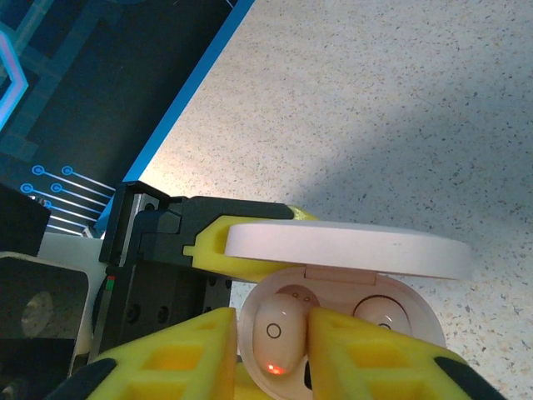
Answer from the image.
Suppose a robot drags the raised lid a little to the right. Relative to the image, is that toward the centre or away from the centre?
away from the centre
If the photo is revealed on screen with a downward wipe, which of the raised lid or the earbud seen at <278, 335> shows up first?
the raised lid
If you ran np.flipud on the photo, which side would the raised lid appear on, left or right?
right
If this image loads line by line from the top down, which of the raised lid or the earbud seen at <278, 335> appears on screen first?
the raised lid
